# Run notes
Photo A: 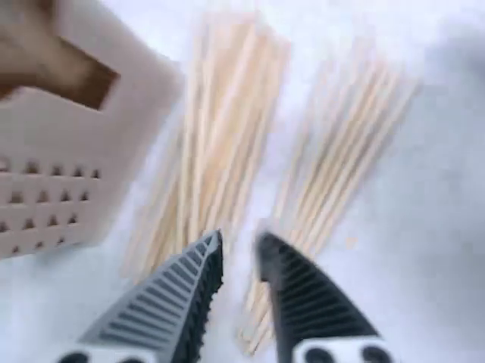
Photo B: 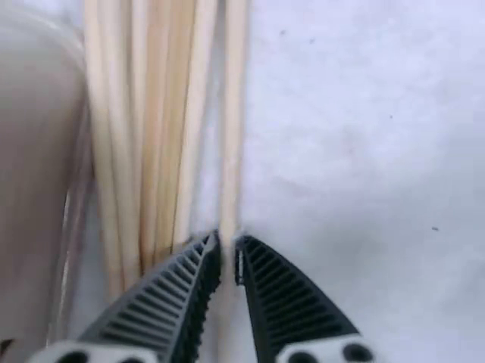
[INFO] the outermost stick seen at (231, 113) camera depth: 14cm
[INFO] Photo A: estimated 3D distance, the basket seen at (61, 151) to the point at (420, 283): 20cm
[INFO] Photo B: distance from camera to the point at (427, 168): 12cm
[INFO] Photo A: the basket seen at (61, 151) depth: 17cm
